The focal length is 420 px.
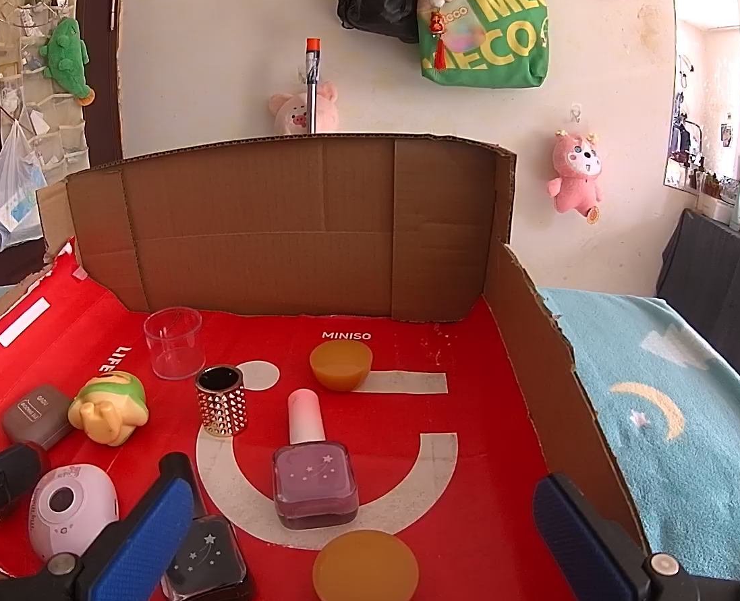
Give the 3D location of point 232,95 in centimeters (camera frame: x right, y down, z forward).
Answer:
(-39.9, -62.4, 107.9)

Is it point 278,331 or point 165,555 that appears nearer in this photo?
point 165,555

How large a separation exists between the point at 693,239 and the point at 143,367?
1.353m

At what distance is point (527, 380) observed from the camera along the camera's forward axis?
0.186 metres

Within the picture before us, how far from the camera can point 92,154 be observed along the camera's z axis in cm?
101.2

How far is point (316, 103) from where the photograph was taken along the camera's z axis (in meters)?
0.981

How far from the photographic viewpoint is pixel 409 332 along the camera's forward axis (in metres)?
0.298

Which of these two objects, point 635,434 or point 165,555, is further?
point 635,434

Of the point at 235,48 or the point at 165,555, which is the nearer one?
the point at 165,555

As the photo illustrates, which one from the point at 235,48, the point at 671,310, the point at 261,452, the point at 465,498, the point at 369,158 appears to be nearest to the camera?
the point at 465,498

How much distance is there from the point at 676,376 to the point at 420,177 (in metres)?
0.251

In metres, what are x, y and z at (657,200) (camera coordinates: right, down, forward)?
(0.886, -0.344, 1.037)

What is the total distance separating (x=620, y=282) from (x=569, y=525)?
1338 millimetres

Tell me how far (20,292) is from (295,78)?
1022 millimetres

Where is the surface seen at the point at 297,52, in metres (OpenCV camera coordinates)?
(-0.195, -0.709, 1.008)

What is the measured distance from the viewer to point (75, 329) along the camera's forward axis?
10.54 inches

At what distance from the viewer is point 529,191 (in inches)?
43.38

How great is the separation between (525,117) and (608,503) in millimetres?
1142

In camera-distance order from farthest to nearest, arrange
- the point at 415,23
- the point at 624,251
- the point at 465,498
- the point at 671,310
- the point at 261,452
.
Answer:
the point at 624,251
the point at 415,23
the point at 671,310
the point at 261,452
the point at 465,498

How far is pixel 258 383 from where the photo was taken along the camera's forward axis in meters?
0.243

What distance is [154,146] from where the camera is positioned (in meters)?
1.169

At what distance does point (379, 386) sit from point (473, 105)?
3.328 ft

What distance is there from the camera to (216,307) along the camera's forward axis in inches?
12.60
